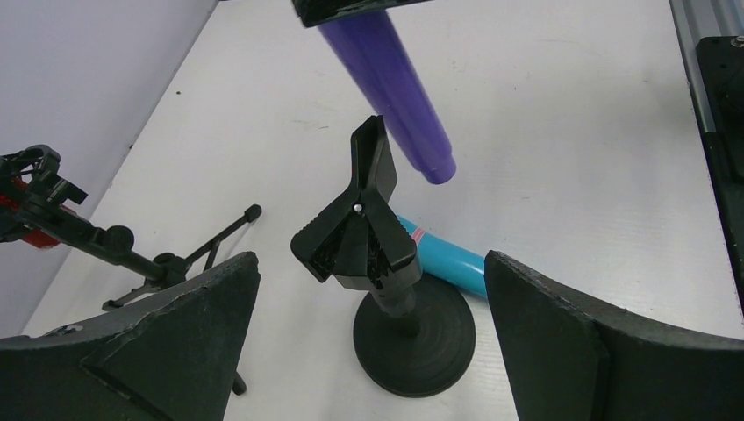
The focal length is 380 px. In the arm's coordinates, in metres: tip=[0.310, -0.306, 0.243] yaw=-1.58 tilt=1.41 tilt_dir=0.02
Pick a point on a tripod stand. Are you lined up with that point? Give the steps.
Tripod stand: pixel (39, 223)
Where the gripper would land if lowered vertically: (373, 261)
Gap right in the image ~ -0.220 m
Gap up in the image ~ 0.051 m
Image right, in the arm's axes = (cos(yaw), sin(yaw)) = (cos(-1.58), sin(-1.58)) = (-0.009, -1.000)
Image up, in the arm's axes = (-sin(yaw), cos(yaw)) = (1.000, -0.009)
Move = gap right * image right + gap up * image up = -0.220 * (-0.009, -1.000) + 0.051 * (1.000, -0.009) = (0.053, 0.220) m
New position = tip + move = (0.310, -0.306) + (0.053, 0.220) = (0.363, -0.086) m
Distance to move = sqrt(0.053**2 + 0.220**2) = 0.226 m
Lined up (within 0.02 m)? 0.226 >= 0.02, so no
